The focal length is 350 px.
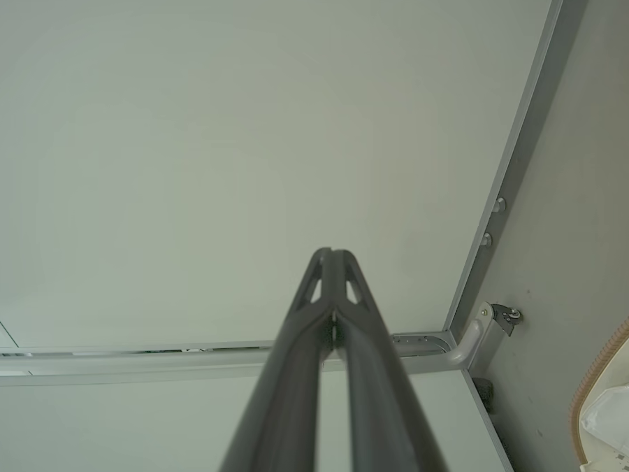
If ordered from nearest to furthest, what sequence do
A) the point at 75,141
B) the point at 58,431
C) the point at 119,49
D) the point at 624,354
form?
the point at 624,354, the point at 119,49, the point at 75,141, the point at 58,431

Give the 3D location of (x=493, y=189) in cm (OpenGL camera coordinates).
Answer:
(38.2, 9.8, -72.1)

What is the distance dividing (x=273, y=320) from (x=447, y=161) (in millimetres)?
557

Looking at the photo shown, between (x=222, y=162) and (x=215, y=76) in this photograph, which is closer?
(x=215, y=76)

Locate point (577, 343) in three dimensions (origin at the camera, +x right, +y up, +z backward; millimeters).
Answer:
(464, -190, -587)

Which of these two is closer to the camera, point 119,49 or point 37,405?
point 119,49

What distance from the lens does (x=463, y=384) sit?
2.666 ft

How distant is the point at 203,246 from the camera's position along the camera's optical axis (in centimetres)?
74.2

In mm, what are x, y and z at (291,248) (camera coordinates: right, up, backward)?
(-52, -28, -768)

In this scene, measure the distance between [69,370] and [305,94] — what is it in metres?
0.849

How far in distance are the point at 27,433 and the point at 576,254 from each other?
44.31 inches

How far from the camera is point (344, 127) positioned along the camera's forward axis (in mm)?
626

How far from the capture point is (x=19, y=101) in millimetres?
544

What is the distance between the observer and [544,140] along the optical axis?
0.659m

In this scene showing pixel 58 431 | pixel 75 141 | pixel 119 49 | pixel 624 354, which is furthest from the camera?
pixel 58 431

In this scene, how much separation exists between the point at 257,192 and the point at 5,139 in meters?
0.436

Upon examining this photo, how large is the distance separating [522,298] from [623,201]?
0.308 m

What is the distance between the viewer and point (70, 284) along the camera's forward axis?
76.6cm

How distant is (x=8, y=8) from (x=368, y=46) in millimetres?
539

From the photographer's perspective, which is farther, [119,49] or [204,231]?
[204,231]

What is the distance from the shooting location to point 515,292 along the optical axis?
76.2 cm

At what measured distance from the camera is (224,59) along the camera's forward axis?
0.547m

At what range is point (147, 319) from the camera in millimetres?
852
